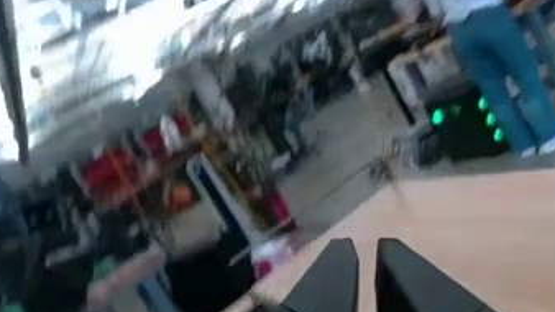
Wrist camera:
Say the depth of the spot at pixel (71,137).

about 471 centimeters

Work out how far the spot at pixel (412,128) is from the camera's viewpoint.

about 401 centimeters

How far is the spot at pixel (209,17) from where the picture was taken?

about 478 centimeters

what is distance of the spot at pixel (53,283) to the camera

about 57 centimeters

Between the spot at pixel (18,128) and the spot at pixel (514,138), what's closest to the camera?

the spot at pixel (514,138)

